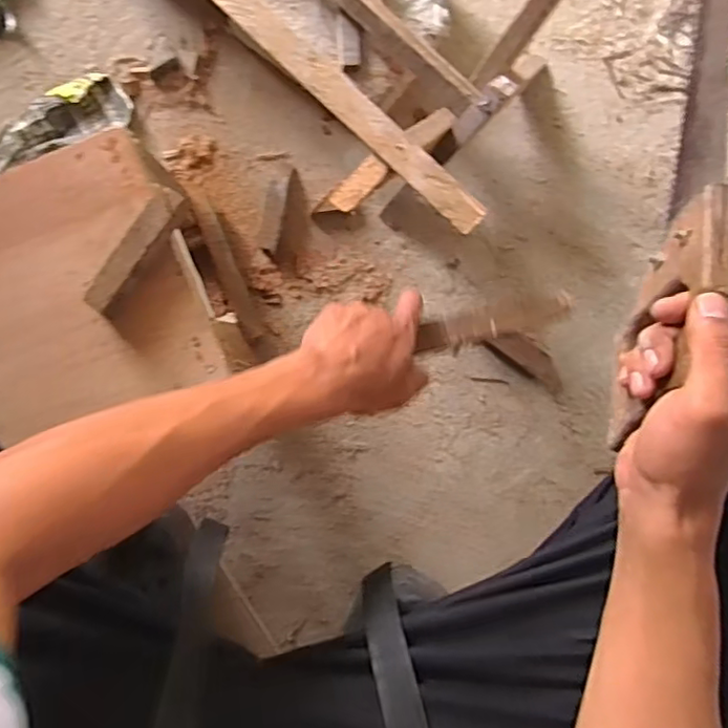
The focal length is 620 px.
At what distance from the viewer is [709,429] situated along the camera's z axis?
0.308m

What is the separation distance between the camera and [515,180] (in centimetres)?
71.5

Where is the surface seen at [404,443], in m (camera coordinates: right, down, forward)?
(0.043, 0.084, 0.711)

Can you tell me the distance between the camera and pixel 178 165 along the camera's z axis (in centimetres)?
68.6

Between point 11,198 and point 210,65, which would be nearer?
point 11,198

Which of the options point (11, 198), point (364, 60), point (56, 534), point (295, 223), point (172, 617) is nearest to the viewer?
point (56, 534)

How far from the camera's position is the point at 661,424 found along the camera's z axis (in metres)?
0.321

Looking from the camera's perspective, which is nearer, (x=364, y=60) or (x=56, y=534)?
(x=56, y=534)

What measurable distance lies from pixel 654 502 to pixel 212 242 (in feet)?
1.614

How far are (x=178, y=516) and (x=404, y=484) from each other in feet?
0.799

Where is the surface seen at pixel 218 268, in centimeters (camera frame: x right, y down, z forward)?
(-16.0, -10.7, 66.3)

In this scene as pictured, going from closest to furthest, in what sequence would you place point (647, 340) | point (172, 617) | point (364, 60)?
point (647, 340)
point (172, 617)
point (364, 60)

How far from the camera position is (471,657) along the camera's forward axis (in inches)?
16.91

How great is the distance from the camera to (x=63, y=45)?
68.3 cm

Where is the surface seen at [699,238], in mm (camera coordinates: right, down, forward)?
(181, -70, 341)

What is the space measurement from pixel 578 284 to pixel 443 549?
33.0cm

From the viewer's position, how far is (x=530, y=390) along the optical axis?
717mm

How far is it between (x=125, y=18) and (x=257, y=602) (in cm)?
68.7

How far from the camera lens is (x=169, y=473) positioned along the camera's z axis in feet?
1.185

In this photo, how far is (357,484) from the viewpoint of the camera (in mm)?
710

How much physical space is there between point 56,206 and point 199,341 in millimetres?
161

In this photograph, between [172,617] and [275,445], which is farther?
[275,445]

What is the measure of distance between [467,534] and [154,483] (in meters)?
0.445
